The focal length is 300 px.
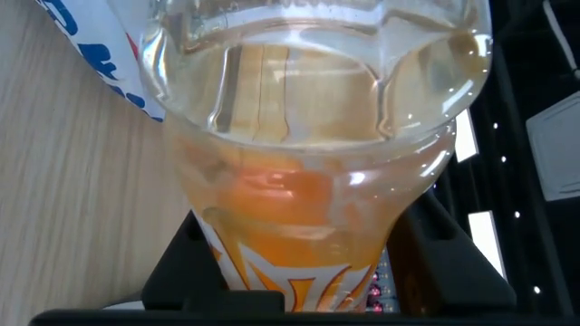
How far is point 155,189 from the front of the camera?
0.660 ft

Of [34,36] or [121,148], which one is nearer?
[34,36]

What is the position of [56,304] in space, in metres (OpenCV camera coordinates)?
(-0.094, 0.056, 0.119)

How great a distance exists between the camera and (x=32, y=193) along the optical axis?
112 mm

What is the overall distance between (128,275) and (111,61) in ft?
0.380

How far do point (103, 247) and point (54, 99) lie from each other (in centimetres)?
7.3

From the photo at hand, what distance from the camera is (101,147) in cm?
15.0

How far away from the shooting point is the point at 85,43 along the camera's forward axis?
0.358ft

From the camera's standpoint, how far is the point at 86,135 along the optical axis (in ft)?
0.460

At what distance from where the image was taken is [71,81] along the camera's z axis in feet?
0.435

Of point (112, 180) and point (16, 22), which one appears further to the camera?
point (112, 180)

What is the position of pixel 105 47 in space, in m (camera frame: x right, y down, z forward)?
(-0.071, -0.044, 0.113)

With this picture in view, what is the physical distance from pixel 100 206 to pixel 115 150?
31 millimetres

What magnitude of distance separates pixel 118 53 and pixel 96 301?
11.4 cm

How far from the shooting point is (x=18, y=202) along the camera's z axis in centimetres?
10.7

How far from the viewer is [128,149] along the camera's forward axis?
0.171 meters

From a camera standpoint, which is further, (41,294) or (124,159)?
(124,159)

